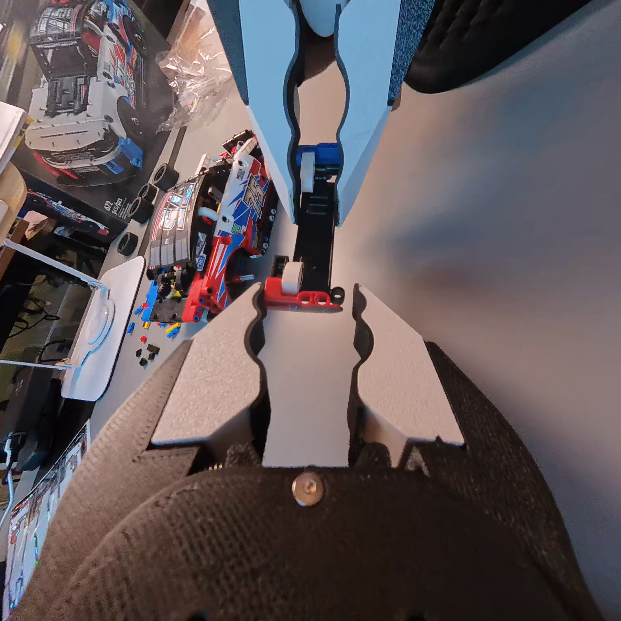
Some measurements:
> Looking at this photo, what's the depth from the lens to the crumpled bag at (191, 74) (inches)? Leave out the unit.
17.3
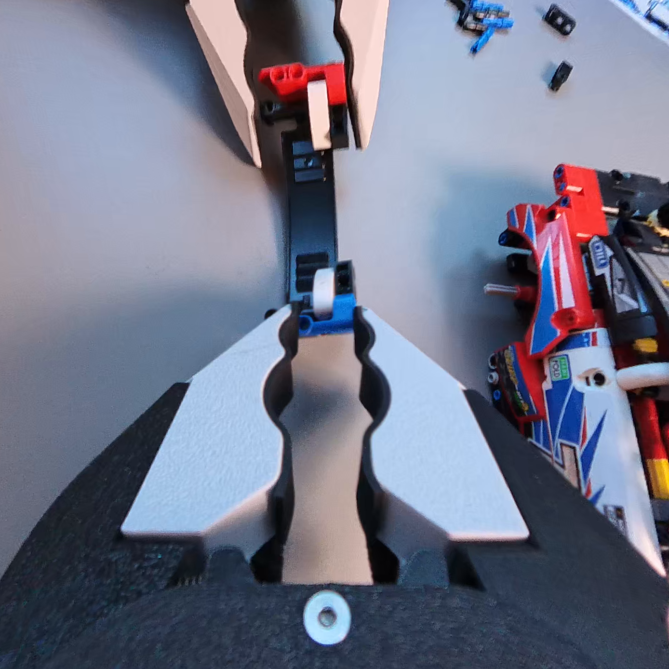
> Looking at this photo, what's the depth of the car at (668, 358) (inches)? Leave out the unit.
5.7
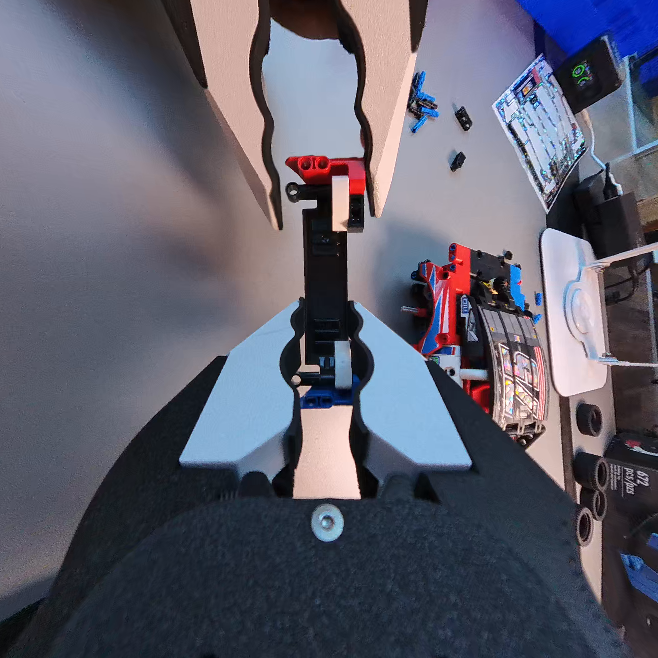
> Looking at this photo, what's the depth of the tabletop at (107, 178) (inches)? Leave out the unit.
5.9
